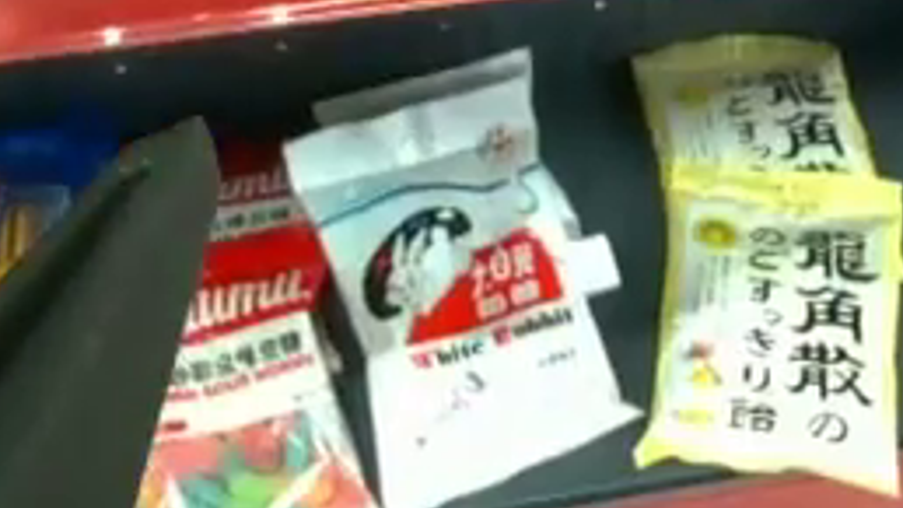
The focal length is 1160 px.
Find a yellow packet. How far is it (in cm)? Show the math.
Position in the image: (782, 299)
Endpoints: (663, 309), (893, 338)
Apparent size = √((893 − 663)² + (338 − 309)²) = 232 px
Physical size ≈ 12.3 cm
Depth = focal length × physical size / apparent size = 1160 × 12.3 / 232 = 61.5 cm
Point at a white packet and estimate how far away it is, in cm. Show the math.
Position in the image: (491, 387)
Endpoints: (396, 113), (514, 473)
Apparent size = √((514 − 396)² + (473 − 113)²) = 379 px
Physical size ≈ 20.4 cm
Depth = focal length × physical size / apparent size = 1160 × 20.4 / 379 = 62.4 cm
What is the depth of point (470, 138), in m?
0.65
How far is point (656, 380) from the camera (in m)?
0.62
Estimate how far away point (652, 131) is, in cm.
71.2
